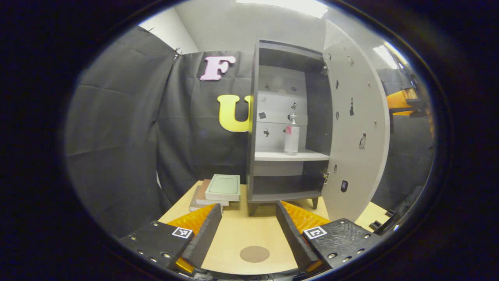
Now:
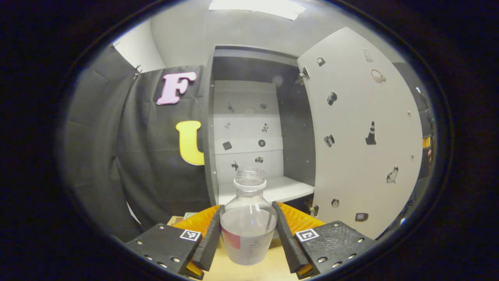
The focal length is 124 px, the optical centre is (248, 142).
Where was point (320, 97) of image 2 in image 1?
[333, 84]
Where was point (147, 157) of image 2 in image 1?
[187, 123]
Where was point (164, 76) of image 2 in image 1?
[206, 58]
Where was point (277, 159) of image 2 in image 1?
[301, 133]
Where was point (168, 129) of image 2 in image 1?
[210, 100]
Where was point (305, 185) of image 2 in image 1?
[322, 154]
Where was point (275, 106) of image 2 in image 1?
[303, 90]
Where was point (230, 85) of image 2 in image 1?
[269, 69]
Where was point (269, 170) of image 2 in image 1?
[294, 141]
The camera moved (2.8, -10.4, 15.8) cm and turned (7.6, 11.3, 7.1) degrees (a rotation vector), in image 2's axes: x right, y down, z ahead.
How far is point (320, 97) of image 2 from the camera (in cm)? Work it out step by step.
Match in image 1: (333, 84)
Lens distortion: too large to triangulate
Estimated depth ≈ 35.8 cm
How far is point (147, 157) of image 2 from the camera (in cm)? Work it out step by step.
Match in image 1: (187, 123)
Lens distortion: too large to triangulate
Estimated depth ≈ 63.1 cm
